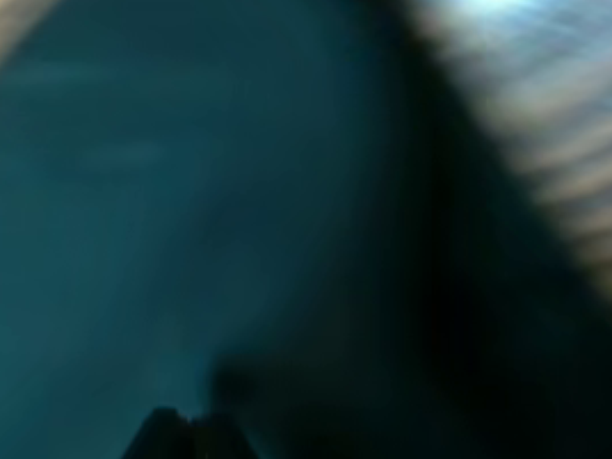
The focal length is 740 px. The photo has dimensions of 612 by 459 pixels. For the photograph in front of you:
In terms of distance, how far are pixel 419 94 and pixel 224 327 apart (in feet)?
0.167

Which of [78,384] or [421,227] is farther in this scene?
[78,384]

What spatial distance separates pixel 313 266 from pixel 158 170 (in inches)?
1.10

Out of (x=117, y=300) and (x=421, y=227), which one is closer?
(x=421, y=227)

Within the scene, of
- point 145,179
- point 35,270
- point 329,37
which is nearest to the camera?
point 329,37

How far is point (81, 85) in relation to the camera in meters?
0.111

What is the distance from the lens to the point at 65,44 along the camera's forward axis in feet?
0.357

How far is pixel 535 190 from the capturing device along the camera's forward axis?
9.3 centimetres

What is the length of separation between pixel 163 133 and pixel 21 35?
0.029m

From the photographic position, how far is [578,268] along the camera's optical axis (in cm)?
9.5

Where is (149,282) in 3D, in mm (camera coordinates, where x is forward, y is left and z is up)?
(124, 27, -9)

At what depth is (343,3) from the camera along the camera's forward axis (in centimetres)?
9.1

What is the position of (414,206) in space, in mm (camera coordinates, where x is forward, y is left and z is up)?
(99, -14, 3)

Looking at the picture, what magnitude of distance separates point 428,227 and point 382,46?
24mm

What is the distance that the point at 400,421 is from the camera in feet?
0.380

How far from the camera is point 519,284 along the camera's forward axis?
0.099m

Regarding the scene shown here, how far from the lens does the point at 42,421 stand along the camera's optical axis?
153 mm

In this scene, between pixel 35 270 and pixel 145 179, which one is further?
pixel 35 270

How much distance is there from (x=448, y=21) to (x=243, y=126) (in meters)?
0.031

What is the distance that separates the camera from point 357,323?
0.111 metres

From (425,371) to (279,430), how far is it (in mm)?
30

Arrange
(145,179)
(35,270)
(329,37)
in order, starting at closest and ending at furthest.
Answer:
(329,37)
(145,179)
(35,270)

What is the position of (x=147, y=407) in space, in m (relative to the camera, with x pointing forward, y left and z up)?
(0.138, 0.030, -0.033)
